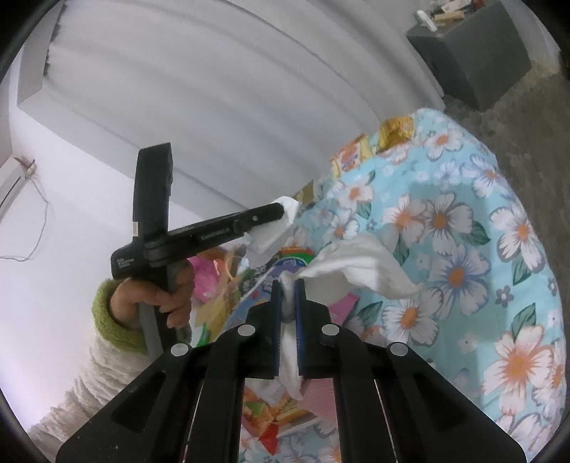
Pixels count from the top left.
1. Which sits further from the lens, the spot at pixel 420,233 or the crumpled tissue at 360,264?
The spot at pixel 420,233.
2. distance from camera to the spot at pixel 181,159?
Around 101.0 cm.
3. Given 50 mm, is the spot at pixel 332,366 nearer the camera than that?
No.
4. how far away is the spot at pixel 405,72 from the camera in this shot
Around 65.6 cm.
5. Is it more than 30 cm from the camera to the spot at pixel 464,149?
No.
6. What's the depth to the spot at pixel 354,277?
Around 14.3 cm.
